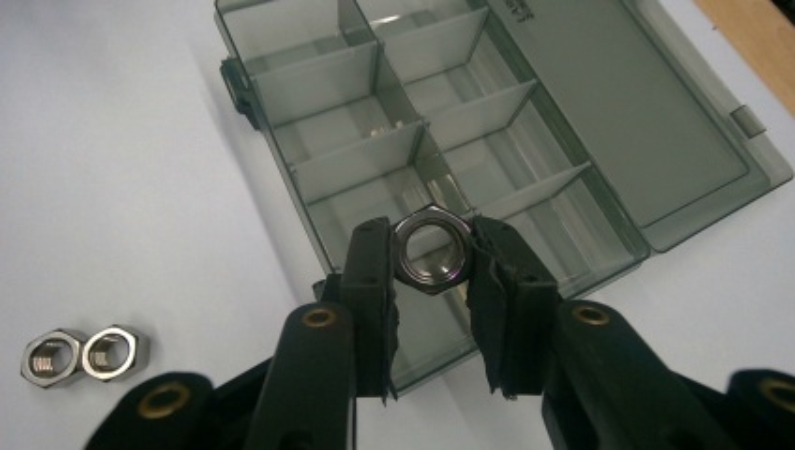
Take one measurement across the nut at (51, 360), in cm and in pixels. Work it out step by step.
Physical span ≈ 2.1 cm
Edges: (49, 386), (55, 330)
Span in pixels = √((55 − 49)² + (386 − 330)²) = 56 px
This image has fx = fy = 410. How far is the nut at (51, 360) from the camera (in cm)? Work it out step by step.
Depth = focal length × physical span / span in pixels = 410 × 2.1 / 56 = 15.4 cm
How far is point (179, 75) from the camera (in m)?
0.222
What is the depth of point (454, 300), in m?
0.200
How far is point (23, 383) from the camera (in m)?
0.168
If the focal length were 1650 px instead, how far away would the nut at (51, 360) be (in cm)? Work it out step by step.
Depth = focal length × physical span / span in pixels = 1650 × 2.1 / 56 = 61.9 cm
